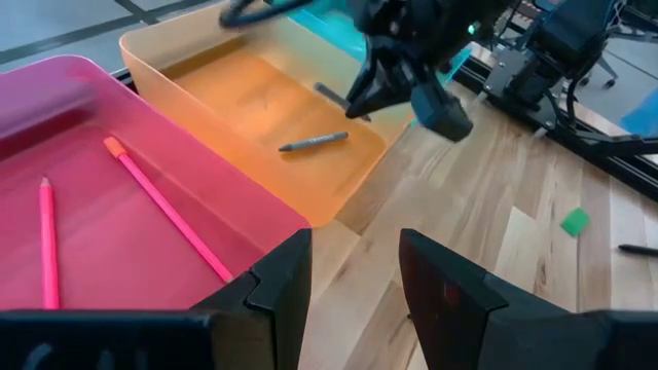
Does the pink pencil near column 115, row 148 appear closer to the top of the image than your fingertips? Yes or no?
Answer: Yes.
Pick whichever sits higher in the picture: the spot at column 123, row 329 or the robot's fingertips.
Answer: The robot's fingertips.
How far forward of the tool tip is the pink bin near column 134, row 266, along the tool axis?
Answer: 11.8 cm.
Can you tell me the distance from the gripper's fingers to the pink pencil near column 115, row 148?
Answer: 27.9 cm.
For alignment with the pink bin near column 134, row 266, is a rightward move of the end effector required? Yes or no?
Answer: No.
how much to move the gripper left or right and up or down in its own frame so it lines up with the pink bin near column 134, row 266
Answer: Left by 16.0 cm, then down by 8.6 cm.
